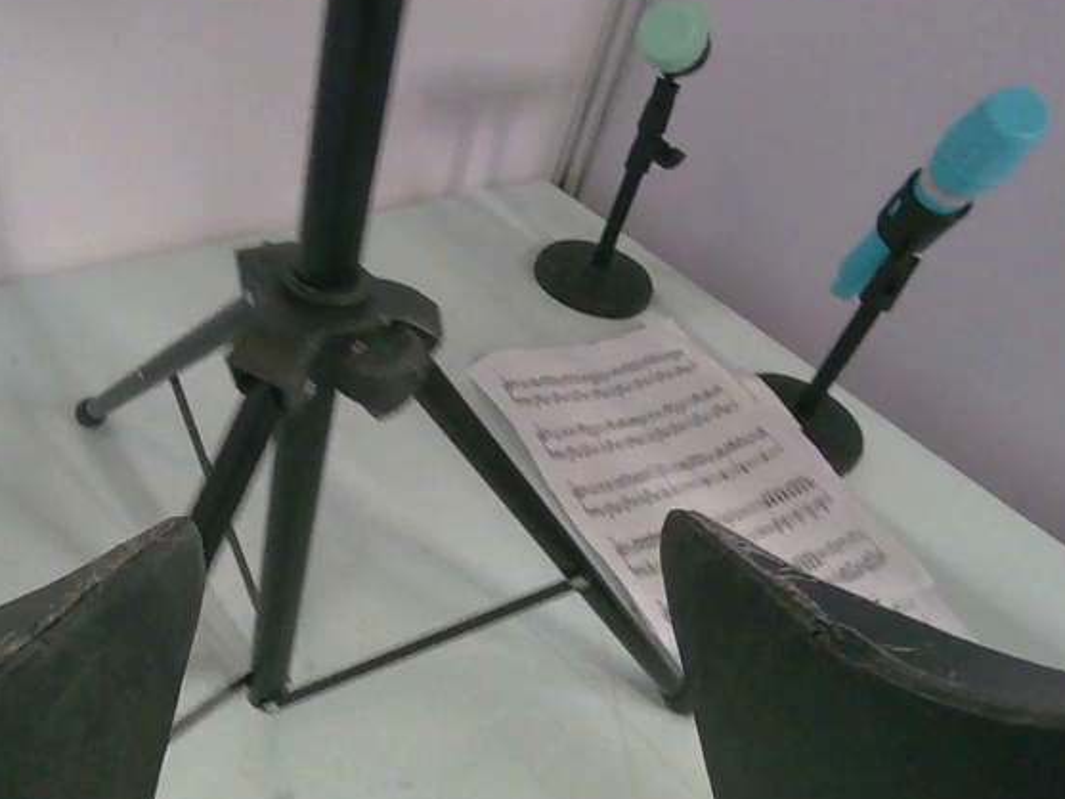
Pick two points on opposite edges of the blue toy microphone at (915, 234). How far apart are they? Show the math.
Actual size ≈ 27.2 cm
Endpoints: (803, 430), (997, 91)
Size in the image = √((997 − 803)² + (430 − 91)²) = 391 px
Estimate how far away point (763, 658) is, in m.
0.10
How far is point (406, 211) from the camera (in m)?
0.80
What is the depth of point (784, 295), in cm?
80.4
